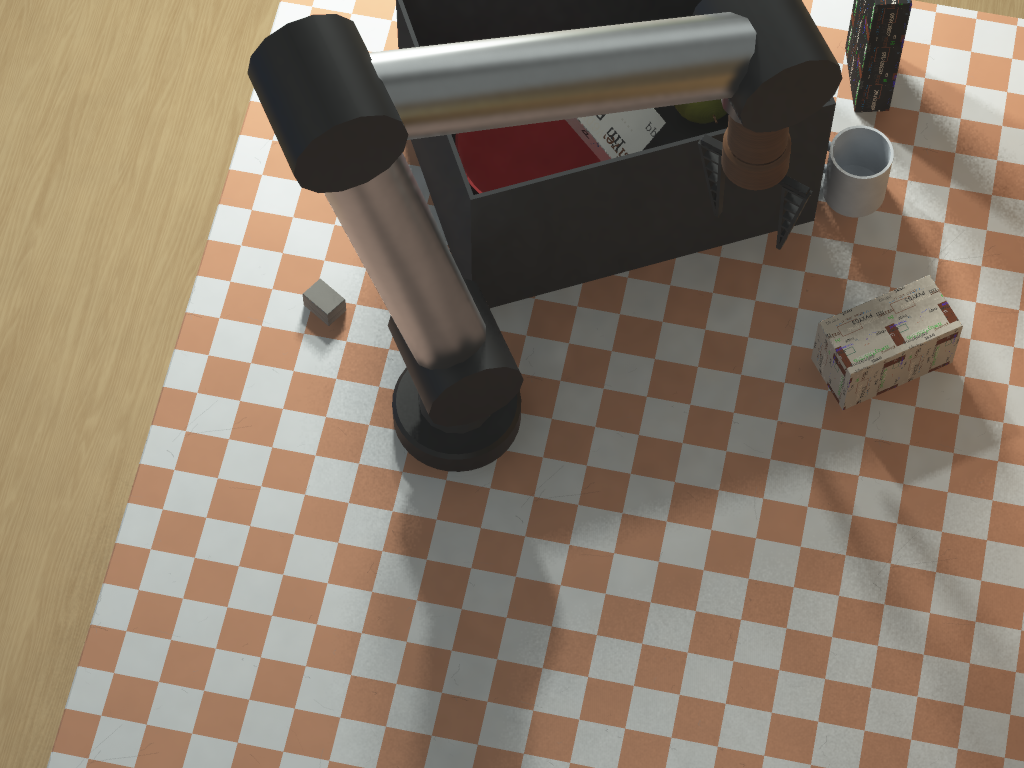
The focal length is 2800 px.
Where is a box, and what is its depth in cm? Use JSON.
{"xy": [886, 342], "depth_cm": 281.8}
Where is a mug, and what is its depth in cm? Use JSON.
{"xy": [857, 171], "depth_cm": 300.2}
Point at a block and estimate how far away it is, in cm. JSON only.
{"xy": [324, 302], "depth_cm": 289.8}
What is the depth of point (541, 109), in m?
2.362
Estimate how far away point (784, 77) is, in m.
2.446
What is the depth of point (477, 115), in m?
2.331
